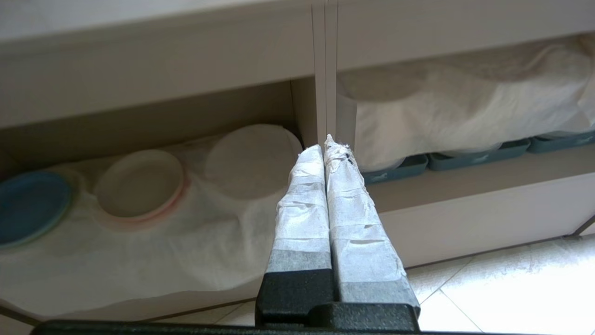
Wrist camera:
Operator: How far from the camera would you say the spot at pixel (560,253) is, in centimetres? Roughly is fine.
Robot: The z-distance from the camera to the spot at pixel (560,253) is 98 centimetres.
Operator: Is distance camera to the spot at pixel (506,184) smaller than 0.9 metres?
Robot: yes
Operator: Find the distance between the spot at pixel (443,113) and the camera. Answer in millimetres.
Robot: The camera sees the spot at pixel (443,113) at a depth of 605 millimetres.
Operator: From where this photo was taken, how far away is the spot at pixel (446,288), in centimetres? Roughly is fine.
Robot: In this image, the depth of the spot at pixel (446,288) is roughly 93 centimetres.
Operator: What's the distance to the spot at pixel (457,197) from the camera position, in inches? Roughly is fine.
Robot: From the lens, the spot at pixel (457,197) is about 28 inches away.
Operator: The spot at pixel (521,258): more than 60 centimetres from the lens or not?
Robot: yes
